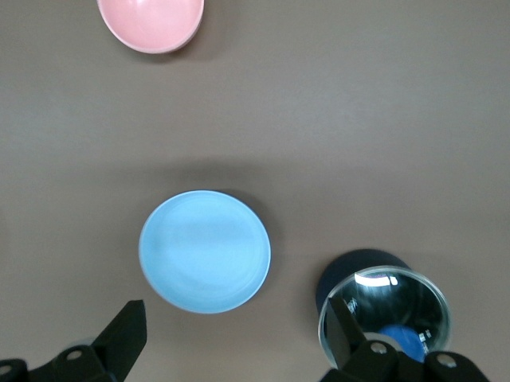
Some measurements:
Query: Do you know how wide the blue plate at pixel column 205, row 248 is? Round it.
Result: 20 cm, roughly.
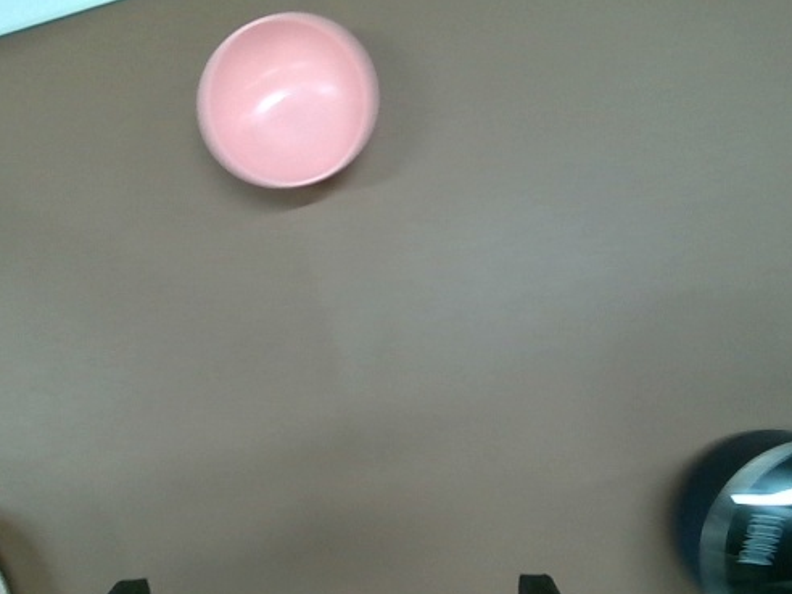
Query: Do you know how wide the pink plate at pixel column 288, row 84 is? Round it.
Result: 15 cm, roughly.
